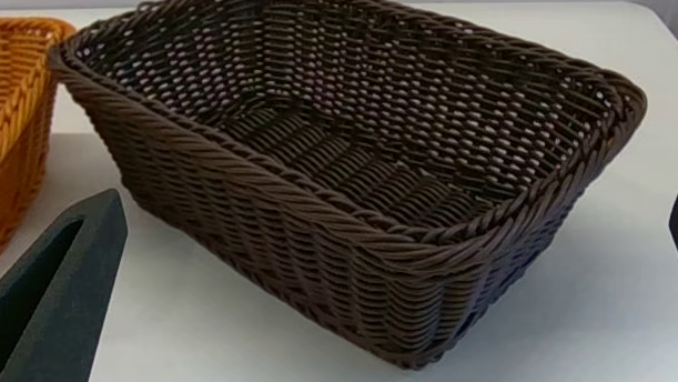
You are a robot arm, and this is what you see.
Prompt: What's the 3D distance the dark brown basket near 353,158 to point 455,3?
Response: 32.6 cm

